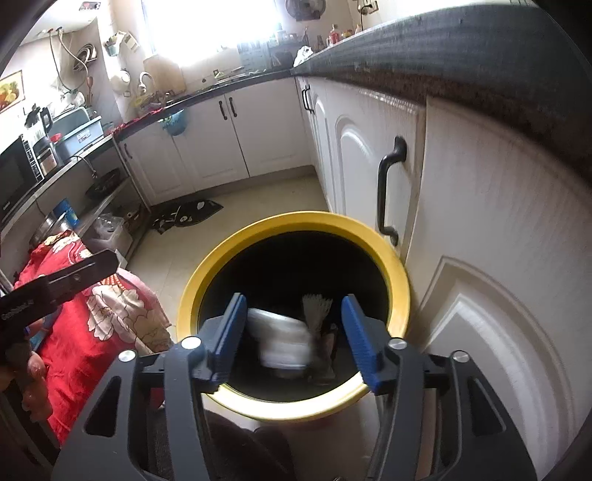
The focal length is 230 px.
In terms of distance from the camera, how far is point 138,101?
1292 mm

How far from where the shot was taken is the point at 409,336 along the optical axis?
0.225 m

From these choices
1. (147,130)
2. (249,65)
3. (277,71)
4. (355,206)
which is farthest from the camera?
(249,65)

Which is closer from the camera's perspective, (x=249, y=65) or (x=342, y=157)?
(x=342, y=157)

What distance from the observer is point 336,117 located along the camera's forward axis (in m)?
0.409

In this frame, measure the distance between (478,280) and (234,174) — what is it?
1498 millimetres

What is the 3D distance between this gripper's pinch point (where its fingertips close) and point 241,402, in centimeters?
11.9

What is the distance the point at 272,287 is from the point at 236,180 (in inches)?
48.78

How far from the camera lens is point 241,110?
112.9cm

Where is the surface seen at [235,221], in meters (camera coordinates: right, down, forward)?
(-0.343, -0.124, 1.284)

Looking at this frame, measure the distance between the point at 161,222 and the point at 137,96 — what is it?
3.864 feet

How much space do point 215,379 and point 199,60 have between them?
6.727 feet

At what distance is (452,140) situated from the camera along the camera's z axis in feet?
0.332

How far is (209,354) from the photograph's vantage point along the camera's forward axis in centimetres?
7.2

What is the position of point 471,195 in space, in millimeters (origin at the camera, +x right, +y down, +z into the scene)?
(101, -27, 98)

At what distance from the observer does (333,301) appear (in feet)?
1.297

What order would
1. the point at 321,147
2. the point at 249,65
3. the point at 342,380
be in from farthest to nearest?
the point at 249,65 > the point at 321,147 > the point at 342,380

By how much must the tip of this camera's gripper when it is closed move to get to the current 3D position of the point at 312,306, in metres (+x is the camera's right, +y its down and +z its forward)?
(0.032, 0.080, 0.279)

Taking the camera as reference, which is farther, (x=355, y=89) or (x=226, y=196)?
(x=226, y=196)

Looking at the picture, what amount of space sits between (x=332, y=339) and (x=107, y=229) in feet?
4.480

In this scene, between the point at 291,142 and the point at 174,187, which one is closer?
the point at 291,142

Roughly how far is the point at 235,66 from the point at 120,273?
5.841 feet

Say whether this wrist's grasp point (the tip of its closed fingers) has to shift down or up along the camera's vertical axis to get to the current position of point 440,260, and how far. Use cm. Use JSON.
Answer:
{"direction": "up", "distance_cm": 2.3}

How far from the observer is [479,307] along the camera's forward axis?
104 millimetres

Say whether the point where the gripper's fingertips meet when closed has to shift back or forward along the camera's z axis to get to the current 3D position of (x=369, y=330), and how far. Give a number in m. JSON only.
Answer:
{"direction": "back", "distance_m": 0.040}

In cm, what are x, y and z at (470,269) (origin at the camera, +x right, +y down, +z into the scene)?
(11.0, 1.6, 11.0)

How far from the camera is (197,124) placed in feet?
3.778
